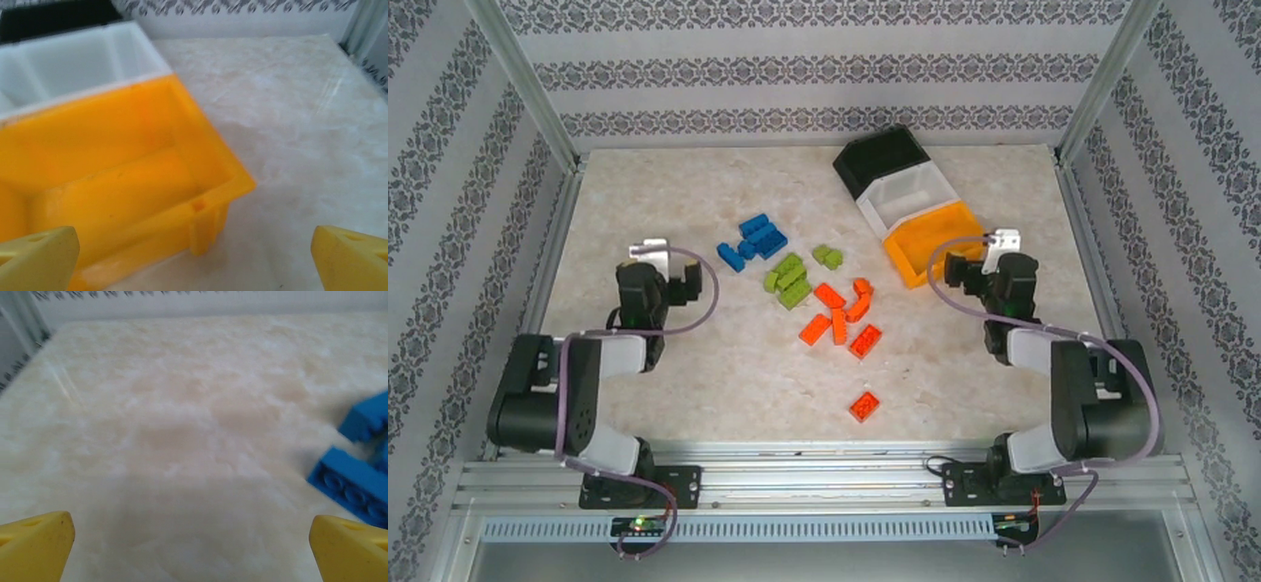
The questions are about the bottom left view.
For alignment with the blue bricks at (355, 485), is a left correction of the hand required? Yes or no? no
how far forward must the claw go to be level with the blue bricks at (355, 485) Roughly 6.3 cm.
